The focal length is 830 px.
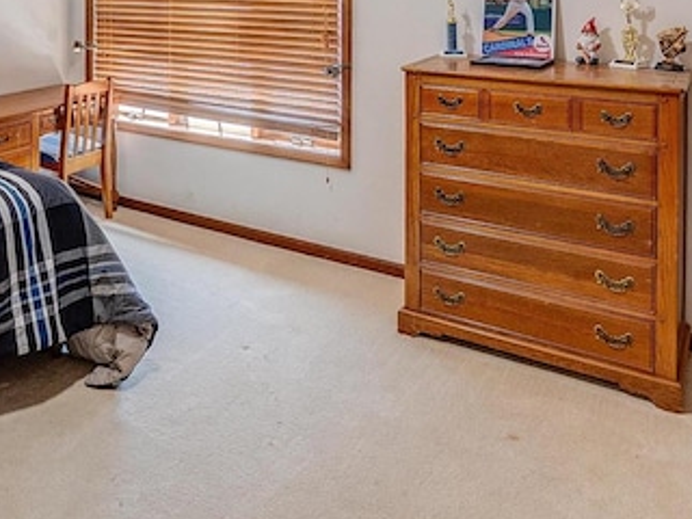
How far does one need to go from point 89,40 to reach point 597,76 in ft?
10.2

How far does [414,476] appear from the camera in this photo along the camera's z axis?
250 centimetres

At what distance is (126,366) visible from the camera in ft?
9.53

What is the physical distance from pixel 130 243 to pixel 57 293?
147 centimetres

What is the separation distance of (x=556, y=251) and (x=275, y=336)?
3.66ft

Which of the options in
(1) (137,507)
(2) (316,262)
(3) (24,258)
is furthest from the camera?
(2) (316,262)

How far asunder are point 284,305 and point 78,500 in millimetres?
1528

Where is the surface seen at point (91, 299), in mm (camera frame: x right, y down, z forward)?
(-930, 147, 2977)

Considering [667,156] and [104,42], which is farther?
[104,42]

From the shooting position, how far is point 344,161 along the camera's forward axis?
13.4 ft

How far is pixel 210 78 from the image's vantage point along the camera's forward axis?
4444mm

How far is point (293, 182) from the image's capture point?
4303 mm

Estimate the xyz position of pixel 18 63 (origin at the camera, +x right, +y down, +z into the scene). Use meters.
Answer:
(-1.88, -1.13, 4.55)

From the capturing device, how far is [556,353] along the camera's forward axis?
124 inches

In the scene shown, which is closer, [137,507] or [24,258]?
[137,507]

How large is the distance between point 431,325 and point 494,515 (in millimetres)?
1103

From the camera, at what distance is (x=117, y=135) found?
489 centimetres

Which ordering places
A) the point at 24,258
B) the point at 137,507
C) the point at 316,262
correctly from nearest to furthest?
the point at 137,507 → the point at 24,258 → the point at 316,262

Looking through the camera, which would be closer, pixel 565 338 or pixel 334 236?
pixel 565 338

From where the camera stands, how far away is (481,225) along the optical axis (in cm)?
319

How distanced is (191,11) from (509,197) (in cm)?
222

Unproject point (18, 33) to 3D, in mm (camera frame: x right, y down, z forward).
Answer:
(-1872, -1294, 4514)

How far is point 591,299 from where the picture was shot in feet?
10.0
